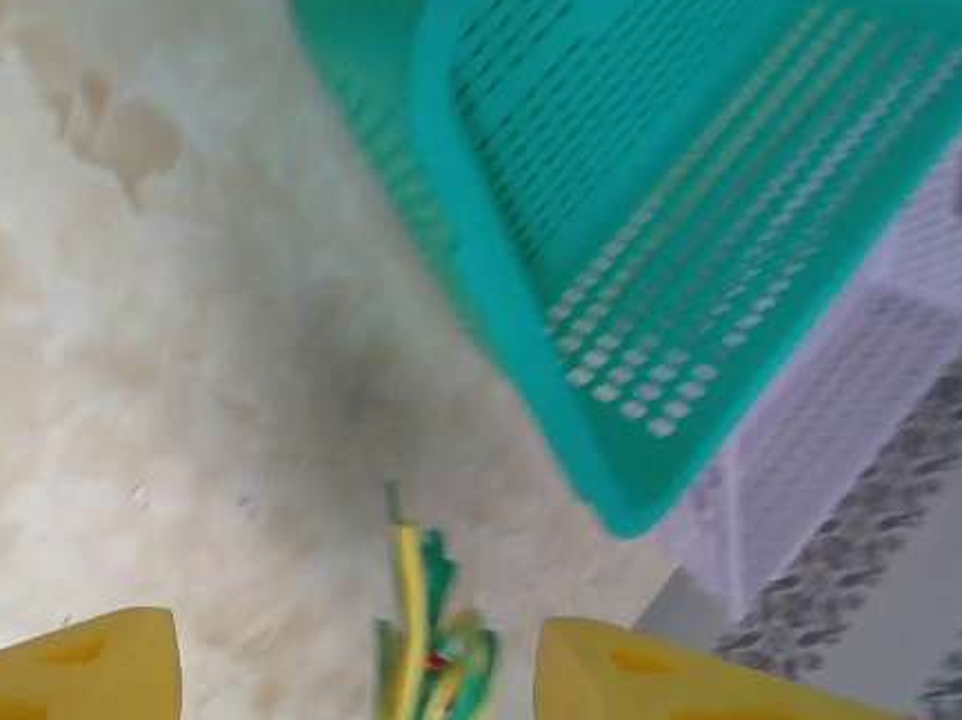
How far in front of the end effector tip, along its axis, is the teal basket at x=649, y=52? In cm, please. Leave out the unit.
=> 35
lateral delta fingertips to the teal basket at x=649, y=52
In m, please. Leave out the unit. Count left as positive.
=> -0.13
